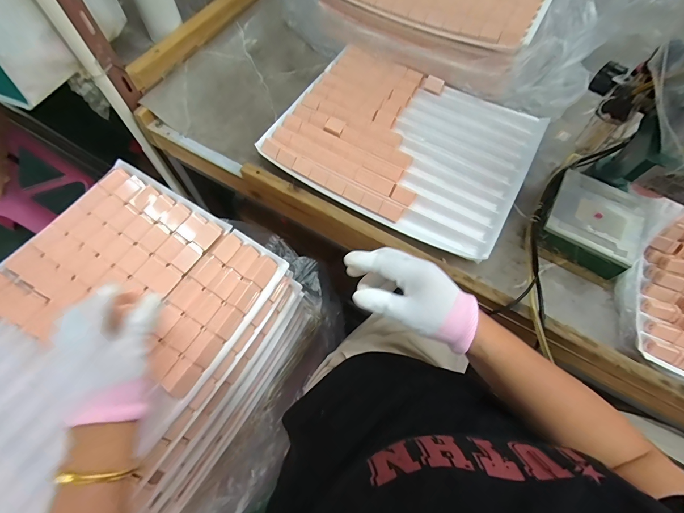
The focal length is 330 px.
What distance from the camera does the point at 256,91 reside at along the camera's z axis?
0.625 m

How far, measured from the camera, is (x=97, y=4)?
0.510 meters

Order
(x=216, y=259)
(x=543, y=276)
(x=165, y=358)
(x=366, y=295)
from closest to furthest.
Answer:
(x=366, y=295) → (x=165, y=358) → (x=216, y=259) → (x=543, y=276)

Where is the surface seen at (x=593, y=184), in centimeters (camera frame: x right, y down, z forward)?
(37.4, -10.7, 49.7)

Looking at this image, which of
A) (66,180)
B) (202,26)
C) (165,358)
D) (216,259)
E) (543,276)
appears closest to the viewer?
(165,358)

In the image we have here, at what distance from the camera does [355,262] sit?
1.127ft

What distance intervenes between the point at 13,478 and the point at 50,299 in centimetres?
18.5

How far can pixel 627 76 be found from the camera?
0.438 m

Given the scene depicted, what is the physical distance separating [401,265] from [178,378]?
268mm

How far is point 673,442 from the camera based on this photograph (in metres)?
0.475

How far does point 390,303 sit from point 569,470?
176 mm

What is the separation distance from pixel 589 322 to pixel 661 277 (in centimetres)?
12.2

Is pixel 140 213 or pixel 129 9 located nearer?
pixel 140 213

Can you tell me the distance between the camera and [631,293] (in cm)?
45.7

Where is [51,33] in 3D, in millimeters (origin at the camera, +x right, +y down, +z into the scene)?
(-388, -298, 445)

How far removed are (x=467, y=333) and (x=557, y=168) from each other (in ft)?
1.332

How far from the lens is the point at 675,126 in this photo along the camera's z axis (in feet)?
1.058

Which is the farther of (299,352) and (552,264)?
(299,352)

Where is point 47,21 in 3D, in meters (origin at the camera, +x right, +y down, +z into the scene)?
(-0.385, -0.307, 0.437)

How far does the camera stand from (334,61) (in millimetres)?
606

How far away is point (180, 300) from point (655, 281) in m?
0.636

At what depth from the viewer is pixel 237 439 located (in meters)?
0.586
